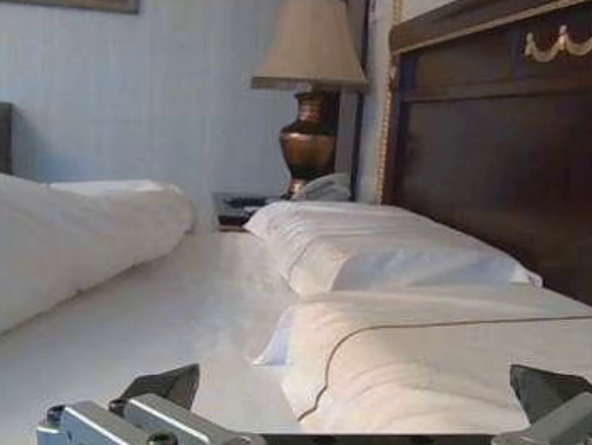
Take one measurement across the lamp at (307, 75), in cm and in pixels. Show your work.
Physical size ≈ 58.4 cm
Edges: (286, 0), (331, 158)
Size in pixels = √((331 - 286)² + (158 - 0)²) = 164 px
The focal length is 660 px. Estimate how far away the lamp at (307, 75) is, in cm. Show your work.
Depth = focal length × physical size / size in pixels = 660 × 58.4 / 164 = 235.0 cm
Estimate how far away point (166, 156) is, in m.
3.570
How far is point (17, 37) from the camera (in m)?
3.328
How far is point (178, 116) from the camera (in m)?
3.546
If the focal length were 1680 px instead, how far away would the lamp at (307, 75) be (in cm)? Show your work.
Depth = focal length × physical size / size in pixels = 1680 × 58.4 / 164 = 598.2 cm
